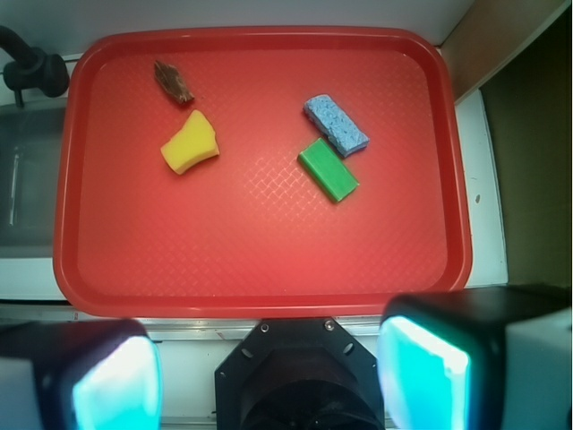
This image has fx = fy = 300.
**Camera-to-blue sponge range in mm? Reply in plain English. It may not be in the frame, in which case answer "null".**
Its depth is about 297 mm.

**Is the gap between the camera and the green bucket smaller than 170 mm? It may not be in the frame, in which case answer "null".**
null

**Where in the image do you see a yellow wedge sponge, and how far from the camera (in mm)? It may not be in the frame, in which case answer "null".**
column 189, row 144, 287 mm

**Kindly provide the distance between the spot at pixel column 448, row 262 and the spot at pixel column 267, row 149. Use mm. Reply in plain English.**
Approximately 220 mm.

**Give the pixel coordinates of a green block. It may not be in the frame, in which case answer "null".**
column 329, row 169

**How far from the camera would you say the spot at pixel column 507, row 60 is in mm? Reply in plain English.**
245 mm, roughly.

